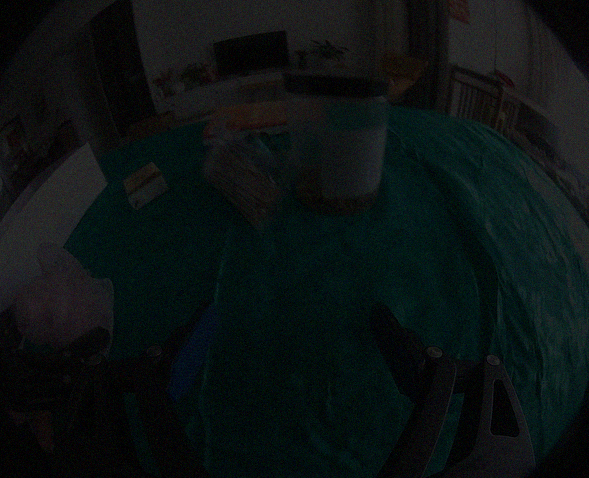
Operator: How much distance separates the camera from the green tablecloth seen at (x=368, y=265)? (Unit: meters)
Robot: Depth: 0.161 meters.
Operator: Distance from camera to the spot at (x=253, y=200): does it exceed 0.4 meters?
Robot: No
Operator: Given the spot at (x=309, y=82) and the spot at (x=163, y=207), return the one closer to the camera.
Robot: The spot at (x=309, y=82) is closer.
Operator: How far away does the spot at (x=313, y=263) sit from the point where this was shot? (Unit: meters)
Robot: About 0.167 meters.
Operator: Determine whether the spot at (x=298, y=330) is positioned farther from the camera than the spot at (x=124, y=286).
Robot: No
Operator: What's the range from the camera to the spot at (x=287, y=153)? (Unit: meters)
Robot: The camera is 0.193 meters from the spot at (x=287, y=153).
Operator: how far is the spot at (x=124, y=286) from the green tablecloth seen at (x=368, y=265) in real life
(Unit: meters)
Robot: Just about 0.211 meters.
